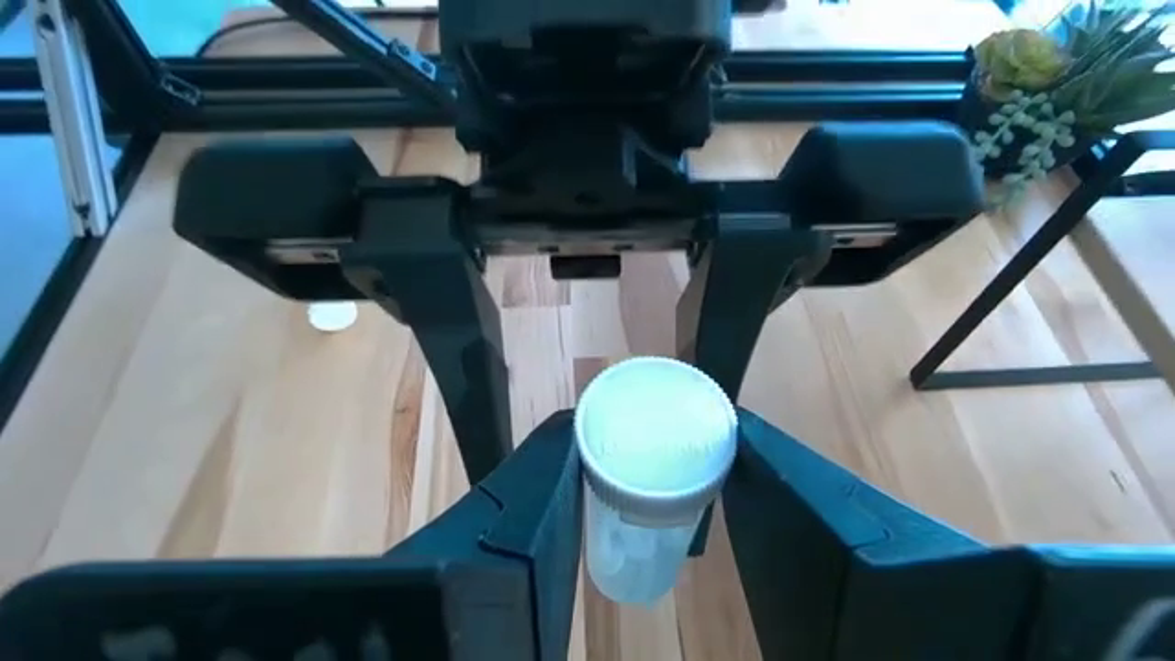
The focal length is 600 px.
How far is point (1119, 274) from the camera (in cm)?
22.3
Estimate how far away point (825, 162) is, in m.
0.146
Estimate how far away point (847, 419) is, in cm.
34.6
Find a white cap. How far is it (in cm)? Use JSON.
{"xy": [654, 412], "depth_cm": 9.6}
